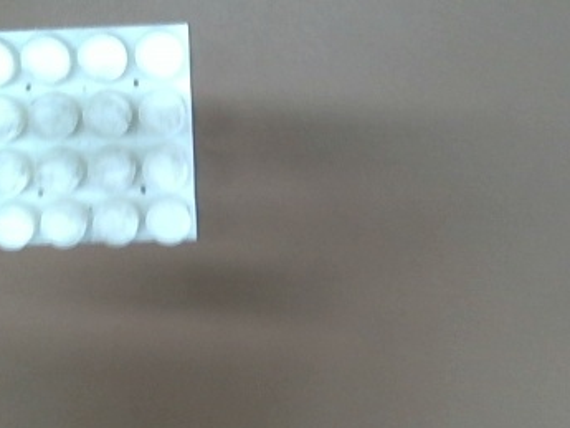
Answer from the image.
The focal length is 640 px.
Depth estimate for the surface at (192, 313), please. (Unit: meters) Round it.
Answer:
Depth: 0.42 m.
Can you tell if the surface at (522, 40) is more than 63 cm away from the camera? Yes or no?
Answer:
no
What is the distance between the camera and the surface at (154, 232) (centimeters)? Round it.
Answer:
The depth is 39 cm.
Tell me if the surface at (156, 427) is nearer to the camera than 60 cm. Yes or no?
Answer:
yes
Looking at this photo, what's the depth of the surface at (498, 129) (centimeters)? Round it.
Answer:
I'd estimate 41 cm.
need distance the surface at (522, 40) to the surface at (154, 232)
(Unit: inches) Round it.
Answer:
About 10 in, straight-line.
